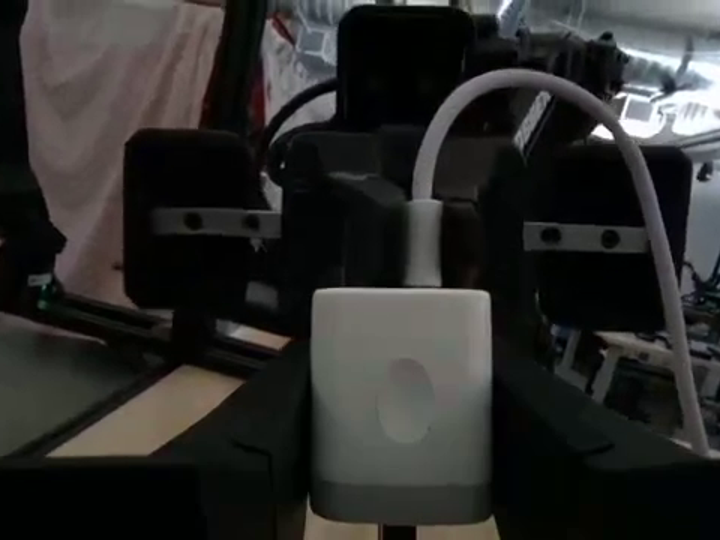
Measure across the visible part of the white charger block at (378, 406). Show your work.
Physical size ≈ 3.1 cm
Endpoints: (312, 406), (491, 406)
Apparent size = 491 - 312 = 179 px
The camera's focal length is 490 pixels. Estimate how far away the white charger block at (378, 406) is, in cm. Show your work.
Depth = focal length · physical size / apparent size = 490 · 3.1 / 179 = 8.5 cm
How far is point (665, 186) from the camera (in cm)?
16.6
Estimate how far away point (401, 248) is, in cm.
10.0
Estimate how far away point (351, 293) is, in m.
0.087
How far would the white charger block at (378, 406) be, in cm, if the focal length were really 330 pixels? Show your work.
Depth = focal length · physical size / apparent size = 330 · 3.1 / 179 = 5.7 cm
